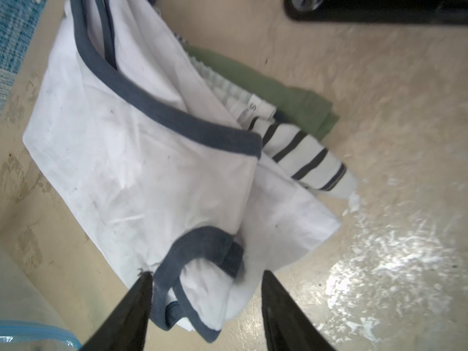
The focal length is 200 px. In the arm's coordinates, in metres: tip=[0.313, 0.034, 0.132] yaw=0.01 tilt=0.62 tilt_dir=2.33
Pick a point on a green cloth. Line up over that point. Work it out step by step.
Green cloth: at (303, 107)
Where the gripper would land: (258, 224)
Gap right in the image ~ 0.040 m
Gap up in the image ~ 0.100 m
Image right, in the arm's axes = (cos(yaw), sin(yaw)) = (cos(0.01), sin(0.01)) = (1.000, 0.010)
Image up, in the arm's axes = (-sin(yaw), cos(yaw)) = (-0.010, 1.000)
Move = gap right * image right + gap up * image up = 0.040 * (1.000, 0.010) + 0.100 * (-0.010, 1.000) = (0.039, 0.100) m
New position = tip + move = (0.313, 0.034) + (0.039, 0.100) = (0.352, 0.134) m
Length of the move = sqrt(0.039**2 + 0.100**2) = 0.107 m
Already lined up (within 0.02 m)? 0.107 >= 0.02, so no
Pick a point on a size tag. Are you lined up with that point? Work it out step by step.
Size tag: at (260, 108)
Where the gripper would land: (258, 224)
Gap right in the image ~ 0.010 m
Gap up in the image ~ 0.097 m
Image right, in the arm's axes = (cos(yaw), sin(yaw)) = (cos(0.01), sin(0.01)) = (1.000, 0.010)
Image up, in the arm's axes = (-sin(yaw), cos(yaw)) = (-0.010, 1.000)
Move = gap right * image right + gap up * image up = 0.010 * (1.000, 0.010) + 0.097 * (-0.010, 1.000) = (0.009, 0.097) m
New position = tip + move = (0.313, 0.034) + (0.009, 0.097) = (0.322, 0.131) m
Length of the move = sqrt(0.009**2 + 0.097**2) = 0.097 m
Lined up (within 0.02 m)? 0.097 >= 0.02, so no
